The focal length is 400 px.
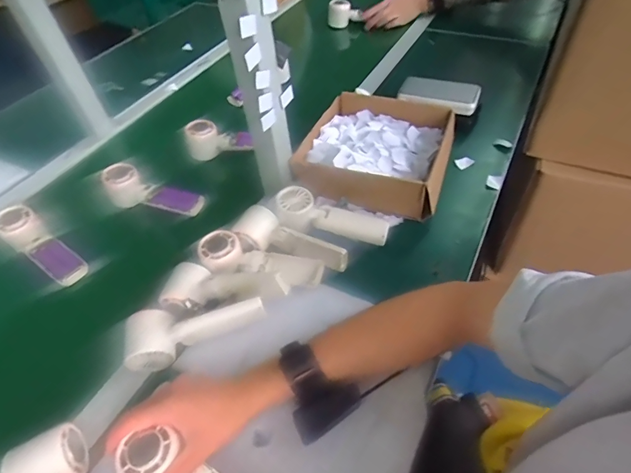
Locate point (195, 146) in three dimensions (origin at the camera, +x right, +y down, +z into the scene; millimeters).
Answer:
(-214, -160, 710)

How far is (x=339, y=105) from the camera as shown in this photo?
70.2 centimetres

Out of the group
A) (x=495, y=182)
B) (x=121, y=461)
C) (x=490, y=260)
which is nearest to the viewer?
(x=121, y=461)

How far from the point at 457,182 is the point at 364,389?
1.263 feet

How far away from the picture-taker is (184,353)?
1.541ft

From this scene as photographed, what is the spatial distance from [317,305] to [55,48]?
61.3cm

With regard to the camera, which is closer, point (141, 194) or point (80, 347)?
point (141, 194)

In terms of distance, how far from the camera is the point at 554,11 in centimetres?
110.0

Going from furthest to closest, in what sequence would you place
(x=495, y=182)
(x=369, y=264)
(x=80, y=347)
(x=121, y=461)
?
(x=80, y=347)
(x=495, y=182)
(x=369, y=264)
(x=121, y=461)

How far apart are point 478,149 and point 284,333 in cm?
45.4

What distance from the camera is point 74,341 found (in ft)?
2.359

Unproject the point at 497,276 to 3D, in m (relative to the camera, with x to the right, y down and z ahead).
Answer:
(0.444, 0.097, 0.968)

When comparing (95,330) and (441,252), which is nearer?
(441,252)

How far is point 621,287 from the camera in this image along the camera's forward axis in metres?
0.281

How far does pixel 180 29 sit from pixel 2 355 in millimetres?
828

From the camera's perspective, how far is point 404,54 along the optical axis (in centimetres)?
109.0

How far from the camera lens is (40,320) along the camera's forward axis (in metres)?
0.693

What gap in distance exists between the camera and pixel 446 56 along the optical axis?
105.5 cm

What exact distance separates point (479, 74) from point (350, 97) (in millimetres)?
588

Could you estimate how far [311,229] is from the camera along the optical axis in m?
0.555

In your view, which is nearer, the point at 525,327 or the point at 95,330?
the point at 525,327

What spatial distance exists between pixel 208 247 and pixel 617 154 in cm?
68.6

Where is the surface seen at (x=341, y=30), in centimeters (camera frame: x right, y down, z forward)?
(6.9, -55.1, 106.4)
